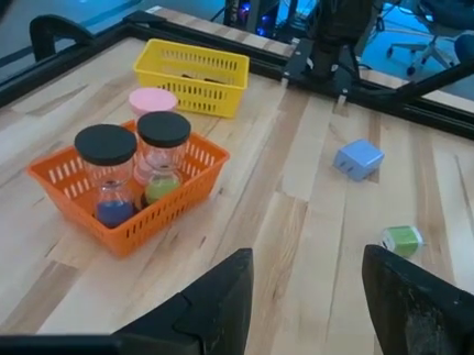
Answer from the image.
1. If you nudge a selection box from the small blue block at pixel (359,157) to the pink cap at pixel (151,99) on this image using arrow keys, do you press left or right?
Left.
2. Project the centers of the pink cap at pixel (151,99) and the small blue block at pixel (359,157) onto the image's horizontal axis. Which end of the resulting interval, left or right, comes from the small blue block at pixel (359,157)?
Right.
3. Which has less clearance from the photo's bottom edge, the pink cap at pixel (151,99) or the small blue block at pixel (359,157)?
The small blue block.
4. Suppose someone pokes the orange basket at pixel (58,172) so it slides right in the picture; does it go away from the centre or toward the centre of the frame?
Toward the centre.
